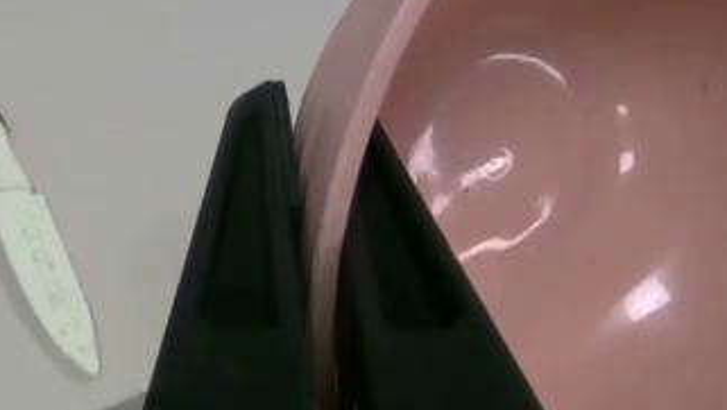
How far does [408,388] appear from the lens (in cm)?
7.6

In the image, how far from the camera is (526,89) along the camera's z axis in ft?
0.544

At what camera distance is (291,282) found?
8.5 cm

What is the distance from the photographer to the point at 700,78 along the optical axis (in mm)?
171

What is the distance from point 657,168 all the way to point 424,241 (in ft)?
0.342

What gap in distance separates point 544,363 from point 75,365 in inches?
8.87

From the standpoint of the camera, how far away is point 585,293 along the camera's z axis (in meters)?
0.177

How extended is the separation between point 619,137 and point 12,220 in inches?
11.34

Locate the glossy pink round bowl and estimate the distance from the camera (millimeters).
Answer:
(660,193), 178 millimeters

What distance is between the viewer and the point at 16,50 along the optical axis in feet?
1.445

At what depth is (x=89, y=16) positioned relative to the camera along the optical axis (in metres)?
0.481

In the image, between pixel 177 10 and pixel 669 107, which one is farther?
pixel 177 10

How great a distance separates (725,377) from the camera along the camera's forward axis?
0.174m

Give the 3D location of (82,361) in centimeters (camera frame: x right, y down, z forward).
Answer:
(-12.5, 6.9, 31.8)

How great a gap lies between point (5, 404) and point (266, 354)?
0.893 ft

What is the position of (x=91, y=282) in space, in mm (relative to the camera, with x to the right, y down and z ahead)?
(-133, 38, 350)

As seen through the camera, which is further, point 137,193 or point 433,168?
point 137,193
